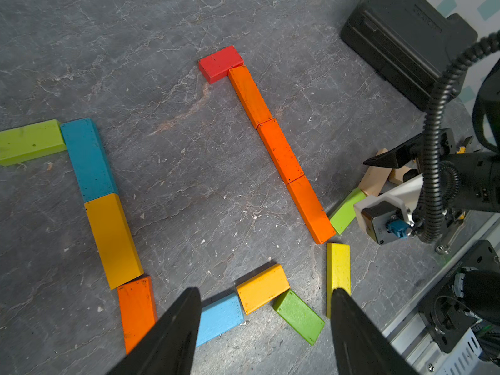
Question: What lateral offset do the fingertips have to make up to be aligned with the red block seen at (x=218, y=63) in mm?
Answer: left by 65

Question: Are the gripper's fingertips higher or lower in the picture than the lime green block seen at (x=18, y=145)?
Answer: lower

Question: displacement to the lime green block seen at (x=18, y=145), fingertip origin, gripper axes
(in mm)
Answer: left by 255, then up by 22, then forward by 149

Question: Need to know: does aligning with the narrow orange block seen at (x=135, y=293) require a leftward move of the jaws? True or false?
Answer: true

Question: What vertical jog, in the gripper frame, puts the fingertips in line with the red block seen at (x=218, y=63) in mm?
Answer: up by 95

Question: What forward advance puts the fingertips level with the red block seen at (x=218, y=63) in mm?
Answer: 282

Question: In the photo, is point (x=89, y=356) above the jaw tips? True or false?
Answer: false

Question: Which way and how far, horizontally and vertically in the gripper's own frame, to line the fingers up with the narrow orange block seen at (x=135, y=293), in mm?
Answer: left by 132, then down by 106

